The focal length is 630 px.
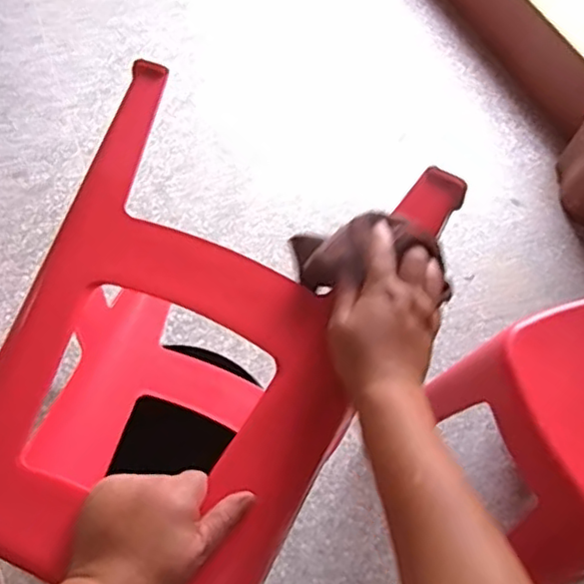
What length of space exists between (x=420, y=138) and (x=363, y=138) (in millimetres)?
145

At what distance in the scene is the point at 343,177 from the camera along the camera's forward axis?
1556mm

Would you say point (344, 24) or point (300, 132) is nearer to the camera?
point (300, 132)

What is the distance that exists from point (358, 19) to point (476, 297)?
93.6 centimetres

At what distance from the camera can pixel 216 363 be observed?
91.4 centimetres

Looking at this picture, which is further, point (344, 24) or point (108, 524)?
point (344, 24)

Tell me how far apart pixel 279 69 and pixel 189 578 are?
1.49 meters

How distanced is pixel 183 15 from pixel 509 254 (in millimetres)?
1101

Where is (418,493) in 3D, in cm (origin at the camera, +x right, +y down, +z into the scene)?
(8.2, 13.1, 42.4)

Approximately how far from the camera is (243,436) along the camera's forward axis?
523mm

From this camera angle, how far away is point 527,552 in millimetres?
810

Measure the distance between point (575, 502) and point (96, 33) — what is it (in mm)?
1615

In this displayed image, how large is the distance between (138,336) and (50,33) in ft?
4.01

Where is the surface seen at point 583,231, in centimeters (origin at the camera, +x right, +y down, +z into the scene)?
(69.5, -14.7, 155.0)

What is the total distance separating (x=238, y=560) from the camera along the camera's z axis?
501mm

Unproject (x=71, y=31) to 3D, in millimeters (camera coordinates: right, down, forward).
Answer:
(-612, -723, 1706)

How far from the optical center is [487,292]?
4.651 ft

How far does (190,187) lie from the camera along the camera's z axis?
1.48 metres

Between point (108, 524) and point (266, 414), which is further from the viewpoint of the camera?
point (266, 414)

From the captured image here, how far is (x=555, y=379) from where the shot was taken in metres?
0.80

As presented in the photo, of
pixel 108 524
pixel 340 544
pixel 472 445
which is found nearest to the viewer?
pixel 108 524

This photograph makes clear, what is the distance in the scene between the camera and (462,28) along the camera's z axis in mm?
1942

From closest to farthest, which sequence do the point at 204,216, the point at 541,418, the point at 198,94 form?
1. the point at 541,418
2. the point at 204,216
3. the point at 198,94
